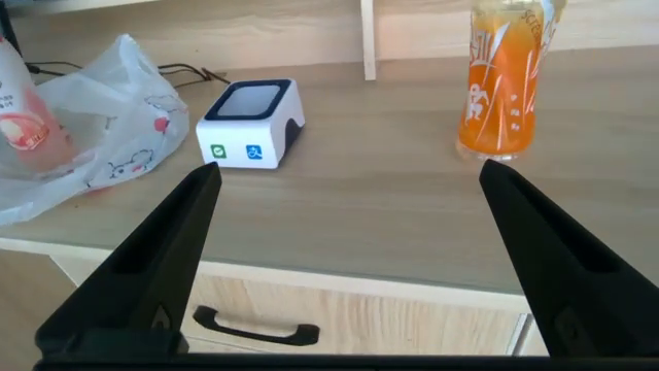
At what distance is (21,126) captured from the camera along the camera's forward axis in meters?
0.430

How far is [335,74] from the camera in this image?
2.014 feet

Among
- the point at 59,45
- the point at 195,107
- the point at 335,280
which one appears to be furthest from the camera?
the point at 59,45

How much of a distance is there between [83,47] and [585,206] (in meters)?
1.043

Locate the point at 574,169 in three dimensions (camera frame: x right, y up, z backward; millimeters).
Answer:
(238, 16, -320)

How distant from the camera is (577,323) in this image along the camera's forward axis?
2.94 inches

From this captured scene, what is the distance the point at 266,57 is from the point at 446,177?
0.517m

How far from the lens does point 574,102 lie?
0.420m

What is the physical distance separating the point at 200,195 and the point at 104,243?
297mm

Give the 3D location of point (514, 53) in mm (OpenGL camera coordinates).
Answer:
(150, 107, -265)

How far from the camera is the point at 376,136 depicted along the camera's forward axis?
0.419 meters

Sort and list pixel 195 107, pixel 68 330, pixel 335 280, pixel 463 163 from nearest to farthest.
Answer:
pixel 68 330 < pixel 335 280 < pixel 463 163 < pixel 195 107

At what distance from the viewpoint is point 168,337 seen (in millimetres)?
63

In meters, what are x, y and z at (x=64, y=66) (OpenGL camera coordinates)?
(-0.682, 0.312, -0.863)

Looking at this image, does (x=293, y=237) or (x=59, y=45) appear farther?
(x=59, y=45)

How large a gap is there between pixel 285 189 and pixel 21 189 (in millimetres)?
331

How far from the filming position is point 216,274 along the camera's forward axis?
283mm

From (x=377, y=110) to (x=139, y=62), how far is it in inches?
16.75

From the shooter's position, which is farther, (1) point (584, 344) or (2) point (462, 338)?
(2) point (462, 338)

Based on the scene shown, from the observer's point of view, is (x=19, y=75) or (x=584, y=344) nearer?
(x=584, y=344)

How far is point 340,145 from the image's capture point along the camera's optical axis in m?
0.413

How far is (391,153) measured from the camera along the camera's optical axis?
38.4cm
